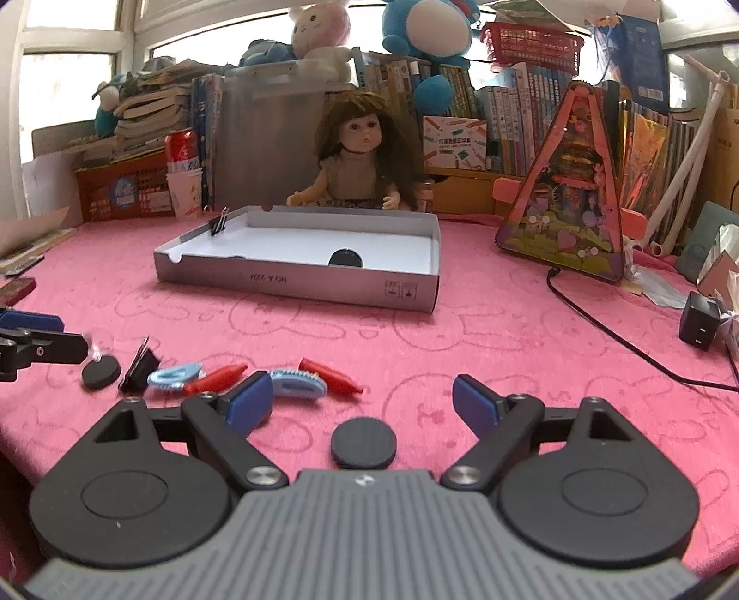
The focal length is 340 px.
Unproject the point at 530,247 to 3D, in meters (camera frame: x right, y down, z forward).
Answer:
(0.219, -0.063, 0.421)

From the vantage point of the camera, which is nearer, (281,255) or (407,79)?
(281,255)

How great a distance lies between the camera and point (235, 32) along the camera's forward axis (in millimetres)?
687

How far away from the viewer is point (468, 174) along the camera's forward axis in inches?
22.76

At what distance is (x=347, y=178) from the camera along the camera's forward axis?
0.542m

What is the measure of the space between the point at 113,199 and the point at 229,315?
68.2 cm

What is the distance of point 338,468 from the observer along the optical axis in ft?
0.509

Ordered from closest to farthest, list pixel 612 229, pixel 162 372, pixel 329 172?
pixel 162 372, pixel 612 229, pixel 329 172

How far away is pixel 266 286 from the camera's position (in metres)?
0.313

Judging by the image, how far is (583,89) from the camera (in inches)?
11.81

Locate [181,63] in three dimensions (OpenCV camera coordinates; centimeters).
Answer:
(-37.9, -47.6, 51.3)

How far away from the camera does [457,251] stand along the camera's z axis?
449 millimetres

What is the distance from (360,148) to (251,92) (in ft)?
0.957

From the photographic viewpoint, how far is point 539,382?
0.211 m

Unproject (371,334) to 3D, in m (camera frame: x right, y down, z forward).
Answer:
(0.004, 0.031, 0.265)

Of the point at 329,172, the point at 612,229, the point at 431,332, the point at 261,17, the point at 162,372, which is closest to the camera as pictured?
the point at 162,372

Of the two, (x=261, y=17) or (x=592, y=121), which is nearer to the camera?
(x=592, y=121)

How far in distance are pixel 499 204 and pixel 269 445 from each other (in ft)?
1.862

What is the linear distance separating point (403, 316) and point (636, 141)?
0.591 metres

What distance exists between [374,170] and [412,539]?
1.780 feet

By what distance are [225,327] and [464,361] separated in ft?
0.621

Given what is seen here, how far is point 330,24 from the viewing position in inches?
22.15
